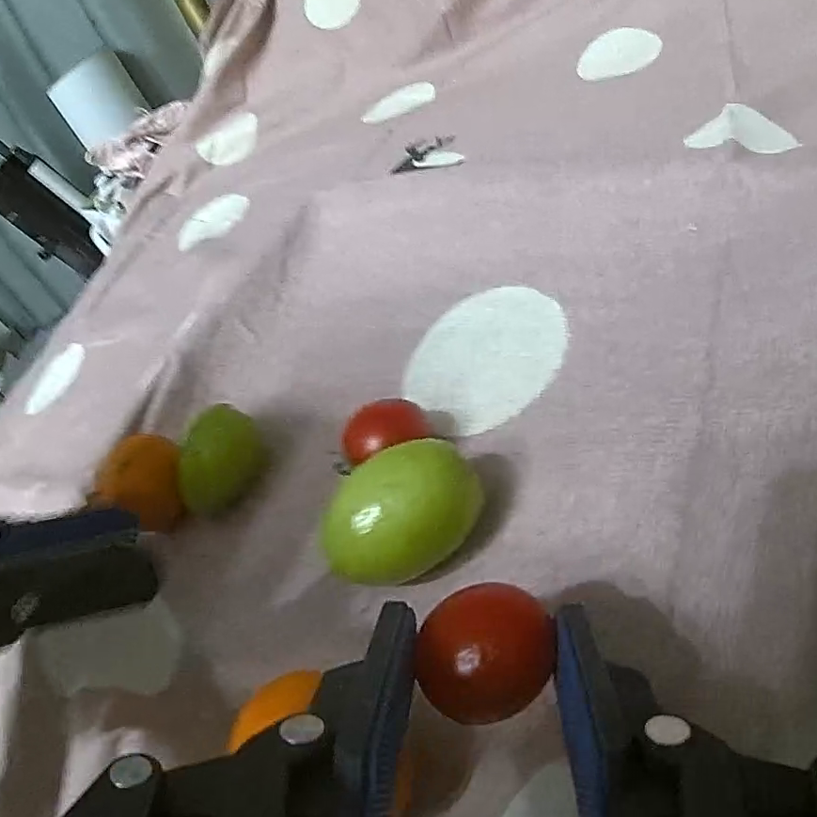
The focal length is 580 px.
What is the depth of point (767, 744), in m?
0.094
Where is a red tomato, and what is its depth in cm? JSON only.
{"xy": [484, 654], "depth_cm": 10.9}
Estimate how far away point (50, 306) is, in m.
1.687
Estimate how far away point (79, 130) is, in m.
0.803
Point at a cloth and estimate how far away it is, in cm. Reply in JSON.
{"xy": [675, 286], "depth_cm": 19.1}
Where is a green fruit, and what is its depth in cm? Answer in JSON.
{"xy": [402, 511], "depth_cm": 15.5}
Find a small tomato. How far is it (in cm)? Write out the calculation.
Pixel: (385, 429)
Edge pixels: (340, 442), (421, 411)
Size in the image = √((421 - 340)² + (442 - 411)²) = 87 px
Real size ≈ 3.0 cm
Depth = focal length · real size / size in the image = 580 · 3.0 / 87 = 20.0 cm
